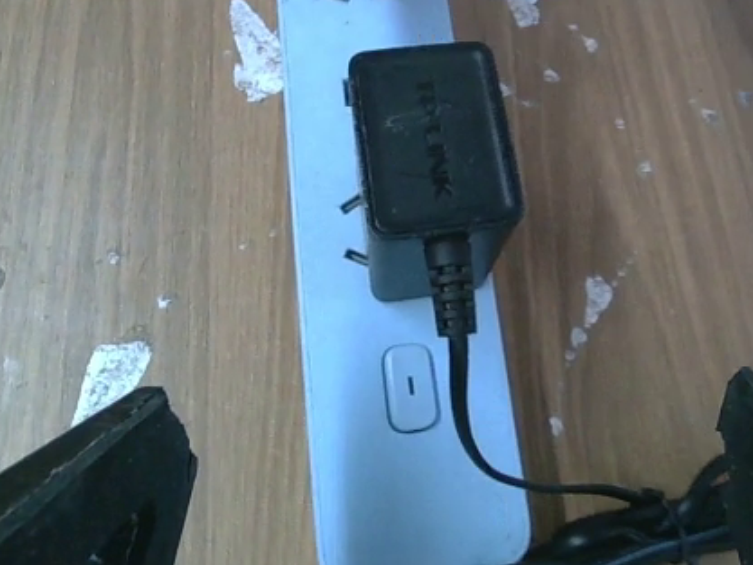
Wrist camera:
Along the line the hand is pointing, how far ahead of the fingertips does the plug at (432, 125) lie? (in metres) ~0.039 metres.
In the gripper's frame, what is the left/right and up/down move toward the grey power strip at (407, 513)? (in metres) Left by 0.010 metres and down by 0.050 metres.
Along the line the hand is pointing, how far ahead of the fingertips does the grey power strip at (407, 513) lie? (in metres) ~0.026 metres.
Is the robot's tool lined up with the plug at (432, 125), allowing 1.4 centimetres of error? No.
